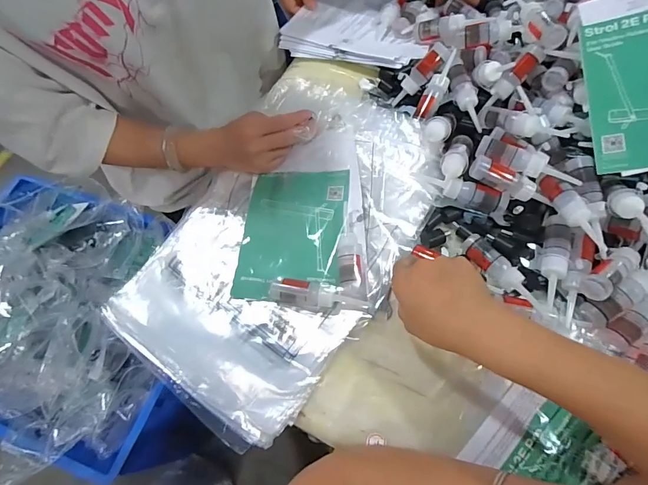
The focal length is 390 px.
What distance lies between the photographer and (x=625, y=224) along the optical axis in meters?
0.40

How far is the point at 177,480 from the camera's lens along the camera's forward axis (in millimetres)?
960

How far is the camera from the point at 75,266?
834 mm

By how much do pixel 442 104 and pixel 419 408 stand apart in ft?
1.23

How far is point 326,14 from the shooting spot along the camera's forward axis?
2.111ft

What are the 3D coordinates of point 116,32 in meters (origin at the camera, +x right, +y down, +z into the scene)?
(-0.240, -0.244, 0.449)

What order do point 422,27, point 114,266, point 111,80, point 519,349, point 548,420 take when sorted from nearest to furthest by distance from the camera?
point 519,349 < point 548,420 < point 111,80 < point 422,27 < point 114,266

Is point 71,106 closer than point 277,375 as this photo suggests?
No

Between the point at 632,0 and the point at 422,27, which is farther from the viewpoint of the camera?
the point at 422,27

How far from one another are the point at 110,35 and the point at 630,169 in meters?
0.59

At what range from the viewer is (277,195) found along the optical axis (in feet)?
1.60

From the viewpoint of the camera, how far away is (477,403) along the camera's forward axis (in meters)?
0.39

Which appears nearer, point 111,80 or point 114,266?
point 111,80

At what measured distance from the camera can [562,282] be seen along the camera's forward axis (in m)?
0.41

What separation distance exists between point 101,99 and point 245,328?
1.197 feet

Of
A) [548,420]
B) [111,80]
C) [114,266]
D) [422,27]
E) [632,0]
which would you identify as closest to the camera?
[548,420]

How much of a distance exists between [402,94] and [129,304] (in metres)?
0.44

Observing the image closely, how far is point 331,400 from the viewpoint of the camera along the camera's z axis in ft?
1.35

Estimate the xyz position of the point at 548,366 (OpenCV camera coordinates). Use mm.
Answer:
(155, 86, 267)

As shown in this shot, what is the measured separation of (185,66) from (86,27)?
149 mm

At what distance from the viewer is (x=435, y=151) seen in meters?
0.48

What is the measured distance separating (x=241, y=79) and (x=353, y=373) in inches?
20.52

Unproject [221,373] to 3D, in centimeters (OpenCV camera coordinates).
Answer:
(-11.2, 14.3, 42.4)
